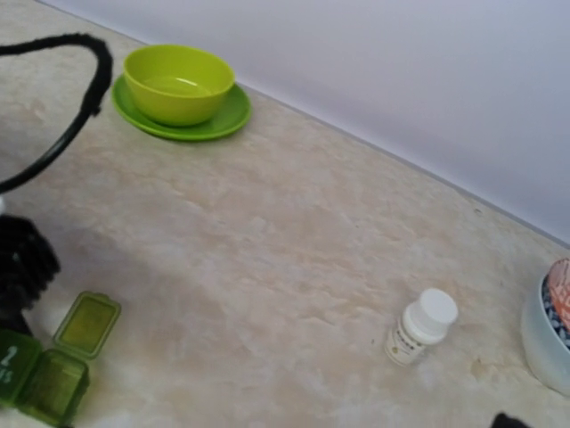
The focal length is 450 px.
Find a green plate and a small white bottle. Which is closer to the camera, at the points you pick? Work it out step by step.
Green plate: pixel (234, 113), depth ≈ 48.3 cm
Small white bottle: pixel (424, 323), depth ≈ 29.1 cm
Compare the depths: 29.1 < 48.3
Answer: small white bottle
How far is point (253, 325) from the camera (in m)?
0.315
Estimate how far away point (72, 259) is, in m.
0.312
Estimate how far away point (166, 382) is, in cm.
26.8
